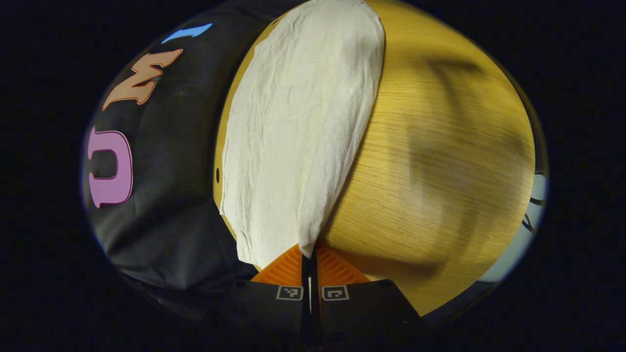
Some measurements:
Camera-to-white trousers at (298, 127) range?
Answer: About 15 cm.
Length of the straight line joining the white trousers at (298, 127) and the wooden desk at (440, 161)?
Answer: About 13 cm.
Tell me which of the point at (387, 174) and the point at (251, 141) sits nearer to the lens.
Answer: The point at (387, 174).
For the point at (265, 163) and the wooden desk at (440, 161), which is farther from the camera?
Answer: The point at (265, 163).
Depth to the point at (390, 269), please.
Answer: About 9 cm.
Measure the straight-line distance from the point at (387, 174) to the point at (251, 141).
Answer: About 21 cm.
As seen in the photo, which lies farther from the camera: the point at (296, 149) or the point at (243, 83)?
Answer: The point at (243, 83).
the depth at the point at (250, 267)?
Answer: About 59 cm.
